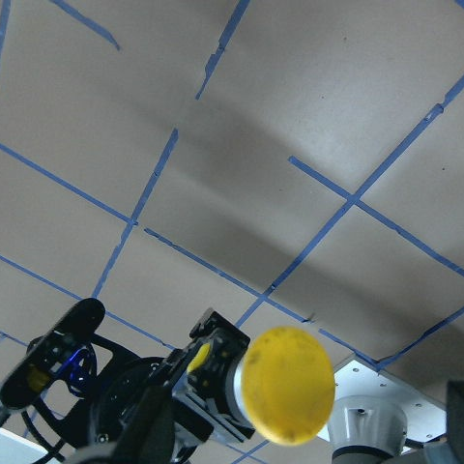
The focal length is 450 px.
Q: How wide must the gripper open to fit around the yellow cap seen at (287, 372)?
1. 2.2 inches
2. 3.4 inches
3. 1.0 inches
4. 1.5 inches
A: 4.
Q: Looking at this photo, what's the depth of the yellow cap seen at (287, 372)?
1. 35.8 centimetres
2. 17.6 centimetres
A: 2.
